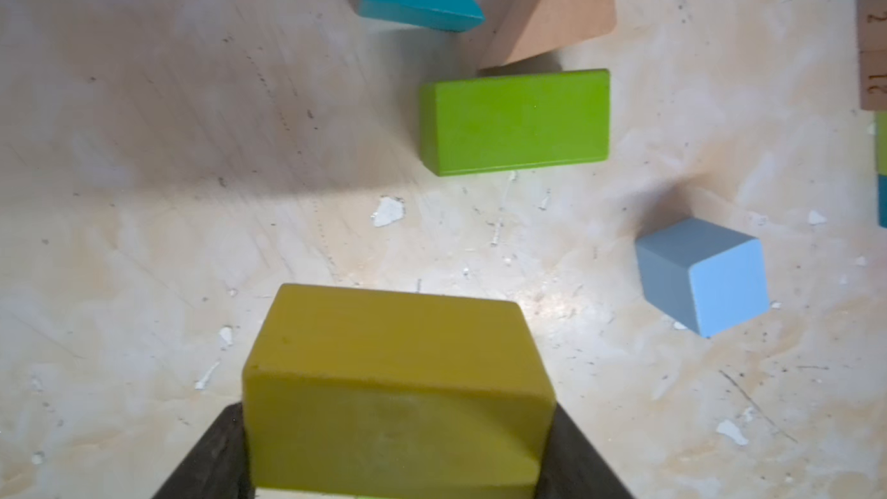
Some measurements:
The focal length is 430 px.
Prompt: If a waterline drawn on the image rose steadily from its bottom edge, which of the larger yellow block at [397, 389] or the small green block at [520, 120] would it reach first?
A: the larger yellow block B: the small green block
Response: A

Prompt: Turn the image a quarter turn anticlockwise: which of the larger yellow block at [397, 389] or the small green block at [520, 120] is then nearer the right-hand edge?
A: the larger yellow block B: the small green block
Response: A

